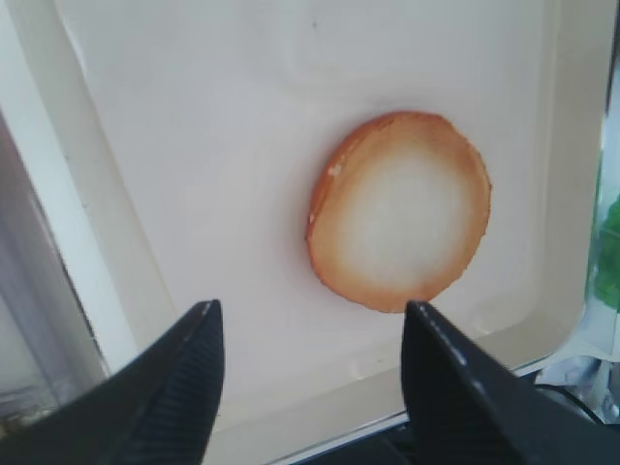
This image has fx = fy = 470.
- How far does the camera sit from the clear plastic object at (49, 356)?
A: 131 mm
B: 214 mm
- B
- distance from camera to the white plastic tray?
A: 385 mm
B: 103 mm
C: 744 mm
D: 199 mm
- D
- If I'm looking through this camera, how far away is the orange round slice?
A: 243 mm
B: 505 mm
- A
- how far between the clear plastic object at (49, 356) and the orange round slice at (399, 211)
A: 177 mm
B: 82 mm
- A
